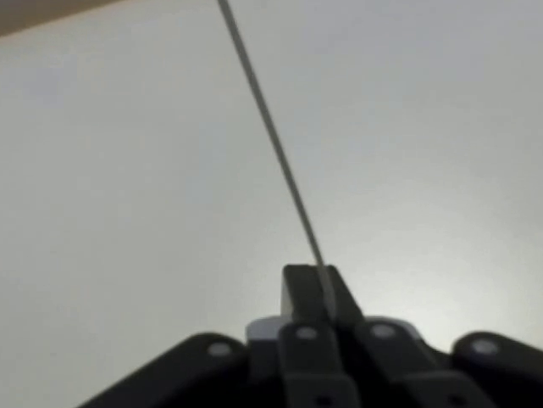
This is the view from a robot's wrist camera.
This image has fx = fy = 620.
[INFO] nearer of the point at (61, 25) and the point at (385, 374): The point at (385, 374)
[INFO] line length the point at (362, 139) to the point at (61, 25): 12 centimeters
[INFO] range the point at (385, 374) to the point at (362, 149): 12 centimeters
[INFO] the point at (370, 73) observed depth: 23 centimeters
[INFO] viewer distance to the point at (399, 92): 23 centimeters
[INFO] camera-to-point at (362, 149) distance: 23 centimeters
